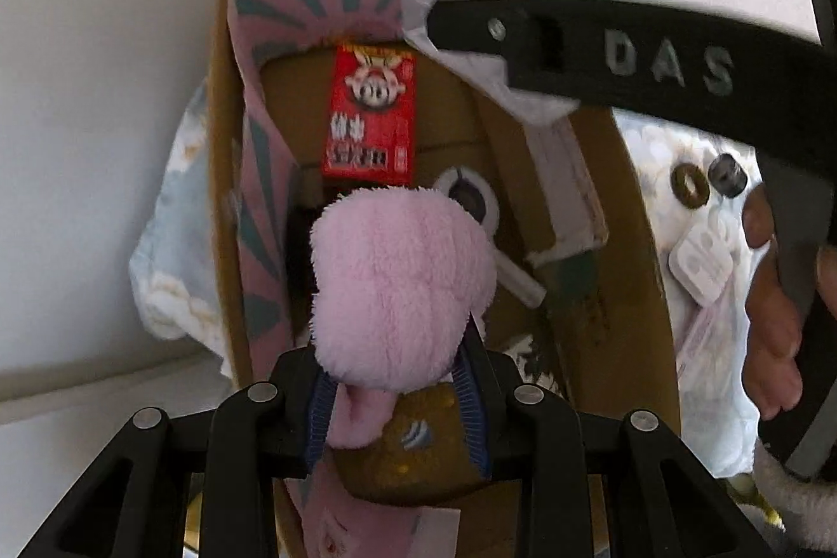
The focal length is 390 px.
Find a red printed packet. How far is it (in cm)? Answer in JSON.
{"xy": [371, 113], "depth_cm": 21.1}
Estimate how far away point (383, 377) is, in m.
0.094
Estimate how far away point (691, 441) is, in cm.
20.9
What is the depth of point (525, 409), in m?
0.072
